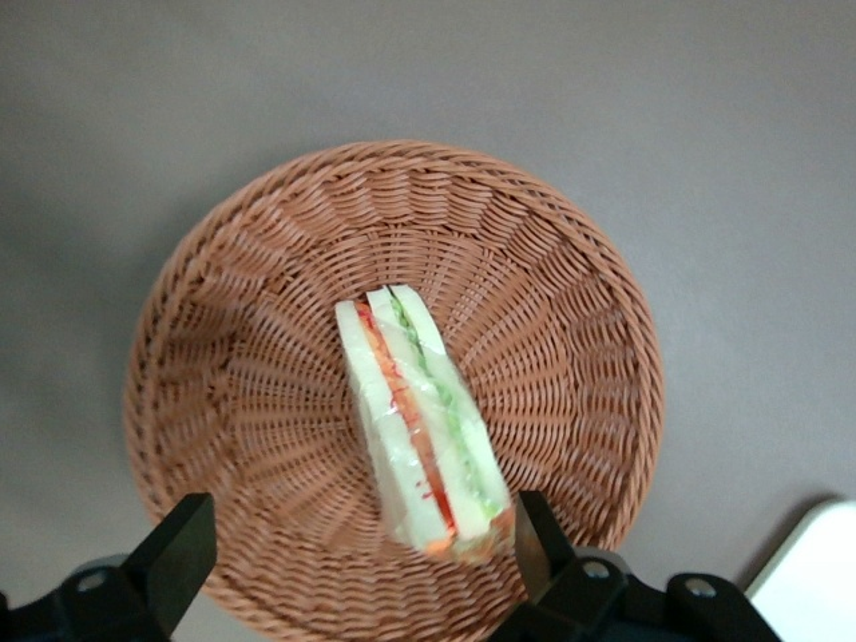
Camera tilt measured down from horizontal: 82°
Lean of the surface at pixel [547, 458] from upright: 80°
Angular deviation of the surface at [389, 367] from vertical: 41°
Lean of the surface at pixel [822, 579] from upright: 88°
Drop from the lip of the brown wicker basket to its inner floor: 43 mm
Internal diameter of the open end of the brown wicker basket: 266 mm
